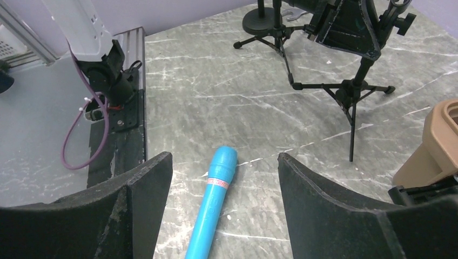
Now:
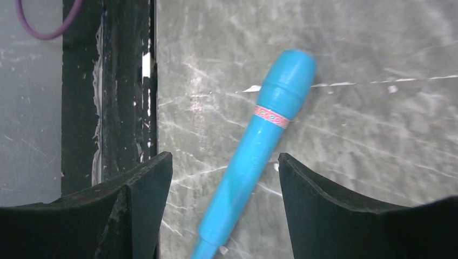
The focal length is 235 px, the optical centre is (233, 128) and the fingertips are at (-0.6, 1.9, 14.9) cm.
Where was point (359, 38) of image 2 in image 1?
[259, 135]
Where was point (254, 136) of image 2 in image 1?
[208, 195]
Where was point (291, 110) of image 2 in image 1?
[228, 177]
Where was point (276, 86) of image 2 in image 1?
[216, 165]
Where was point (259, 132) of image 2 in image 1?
[211, 192]
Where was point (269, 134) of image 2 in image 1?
[217, 192]
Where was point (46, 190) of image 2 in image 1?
out of view
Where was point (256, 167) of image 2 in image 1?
[212, 213]
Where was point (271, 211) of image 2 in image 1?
[230, 248]
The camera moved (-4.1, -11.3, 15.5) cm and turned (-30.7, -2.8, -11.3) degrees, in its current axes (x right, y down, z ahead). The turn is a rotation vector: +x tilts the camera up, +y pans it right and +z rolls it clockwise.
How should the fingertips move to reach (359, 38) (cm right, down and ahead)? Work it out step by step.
Same point in image 1: (259, 135)
Lens distortion: small
Corrected for the turn = (259, 135) rotated by (30.7, 2.8, 11.3) degrees = (287, 6)
Disparity in x = 287 − 359 = -72 px
Pixels from centre = 287 − 233 = 54 px
Depth = (focal length × move right − pixels from centre × move ahead) / disparity = (235 × (-4.1) − 54 × 15.5) / (-72) = (-963.5 − 837) / (-72) = -1800.5 / (-72) = 25.0 cm
Right of the camera ≈ 13.6 cm
Down from the camera ≈ -9.7 cm
Offset = (right, down, depth) − fingertips = (13.6, -9.7, 25.0) − (-0.6, 1.9, 14.9) = (14.2, -11.6, 10.1) cm
Would closing now pinch that exact spot? no
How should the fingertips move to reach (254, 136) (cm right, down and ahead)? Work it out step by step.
Same point in image 1: (208, 195)
Lens distortion: small
Corrected for the turn = (208, 195) rotated by (30.7, 2.8, 11.3) degrees = (220, 62)
Disparity in y = 62 − 136 = -74 px
Pixels from centre = 62 − 128 = -66 px
Depth = (focal length × move down − pixels from centre × move ahead) / disparity = (235 × (-11.3) − (-66) × 15.5) / (-74) = (-2655.5 − (-1023)) / (-74) = -1632.5 / (-74) = 22.1 cm
Right of the camera = (x − centre x) × depth / focal length = (254 − 233) × 22.1 / 235 = 2.0 cm
Down from the camera = (y − centre y) × depth / focal length = (136 − 128) × 22.1 / 235 = 0.8 cm
Offset = (right, down, depth) − fingertips = (2.0, 0.8, 22.1) − (-0.6, 1.9, 14.9) = (2.6, -1.1, 7.2) cm
Would closing now pinch that exact spot? no
